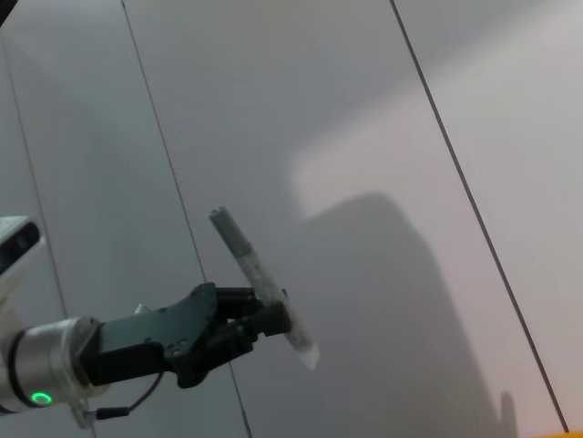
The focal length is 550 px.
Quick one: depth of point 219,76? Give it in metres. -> 0.780
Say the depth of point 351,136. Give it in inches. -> 25.4
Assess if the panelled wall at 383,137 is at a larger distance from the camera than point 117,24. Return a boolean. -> false
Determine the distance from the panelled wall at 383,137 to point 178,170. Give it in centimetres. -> 35.6
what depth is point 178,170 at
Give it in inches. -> 33.1
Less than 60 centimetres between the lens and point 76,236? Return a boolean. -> false
